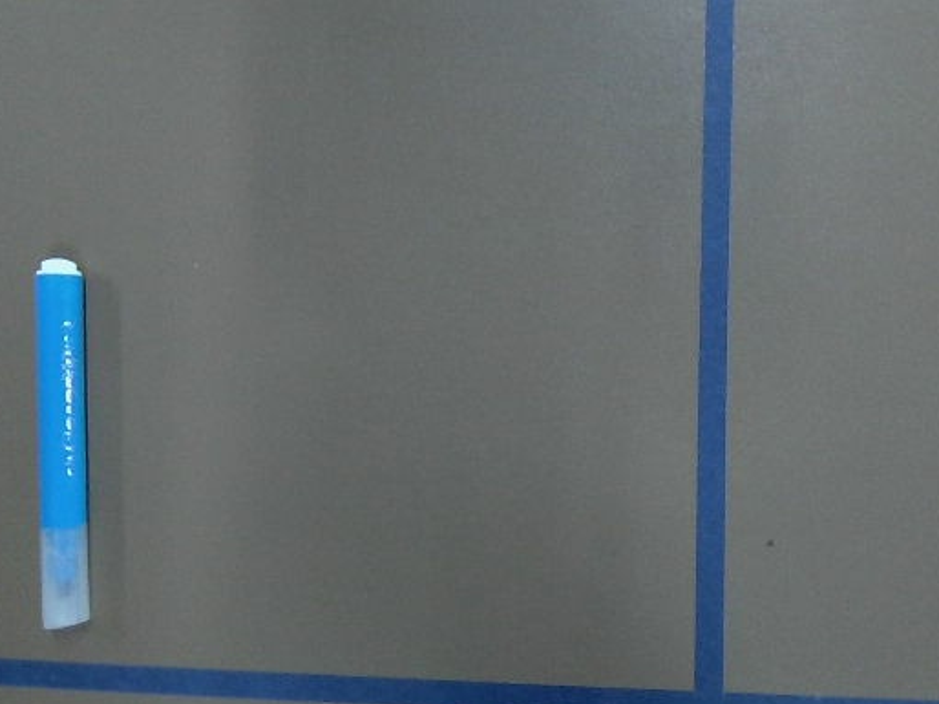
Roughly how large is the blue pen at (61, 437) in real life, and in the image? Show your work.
Real size ≈ 13.4 cm
Edge pixels: (58, 258), (65, 626)
Apparent size = √((65 − 58)² + (626 − 258)²) = 368 px
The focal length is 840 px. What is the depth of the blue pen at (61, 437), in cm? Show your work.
Distance from the camera = focal length × real size ÷ apparent size = 840 × 13.4 ÷ 368 = 30.6 cm
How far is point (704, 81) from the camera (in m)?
0.31
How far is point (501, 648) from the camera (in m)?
0.30
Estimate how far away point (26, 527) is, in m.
0.32
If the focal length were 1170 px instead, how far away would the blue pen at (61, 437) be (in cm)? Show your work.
Distance from the camera = focal length × real size ÷ apparent size = 1170 × 13.4 ÷ 368 = 42.6 cm
